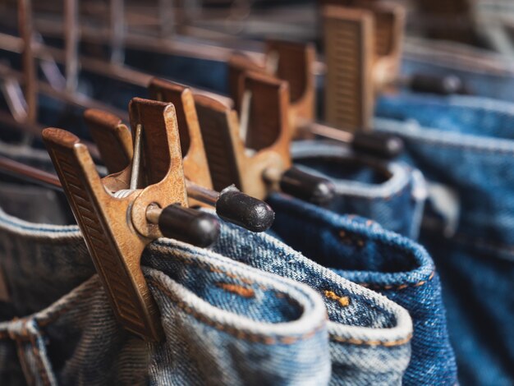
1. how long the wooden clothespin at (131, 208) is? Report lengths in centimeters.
5.4 centimeters or so.
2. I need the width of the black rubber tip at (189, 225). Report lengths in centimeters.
roughly 0.7 centimeters
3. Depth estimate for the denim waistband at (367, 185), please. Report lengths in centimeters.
It's roughly 30.1 centimeters from the lens.
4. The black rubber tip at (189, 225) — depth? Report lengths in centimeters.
Depth: 21.3 centimeters.
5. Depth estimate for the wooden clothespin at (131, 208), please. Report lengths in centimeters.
Approximately 21.9 centimeters.
